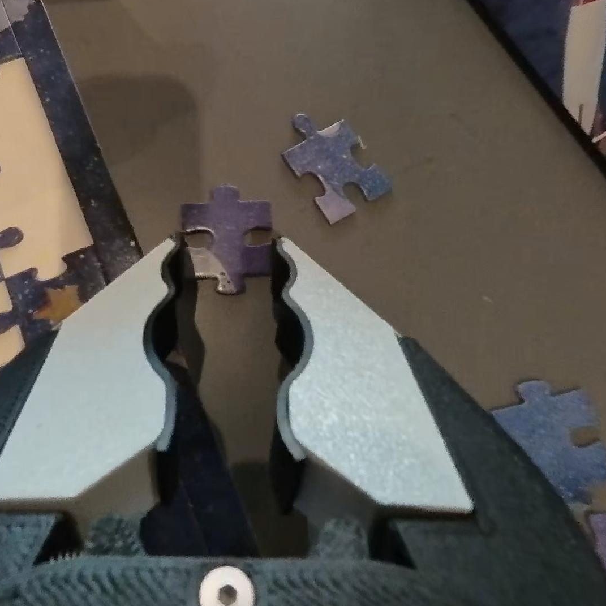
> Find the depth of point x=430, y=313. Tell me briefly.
The camera is 6 inches from point x=430, y=313.
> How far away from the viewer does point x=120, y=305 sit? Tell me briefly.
Roughly 4 inches.
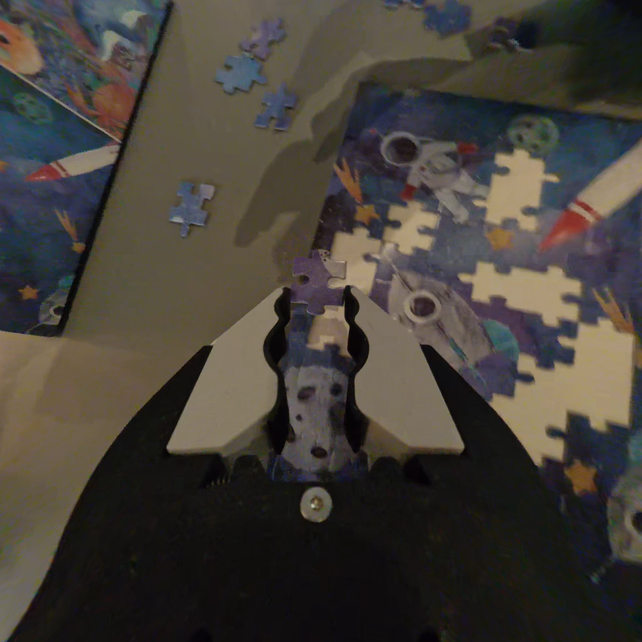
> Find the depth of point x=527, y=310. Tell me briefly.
The camera is 6 inches from point x=527, y=310.
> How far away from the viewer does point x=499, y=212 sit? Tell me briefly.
Roughly 7 inches.
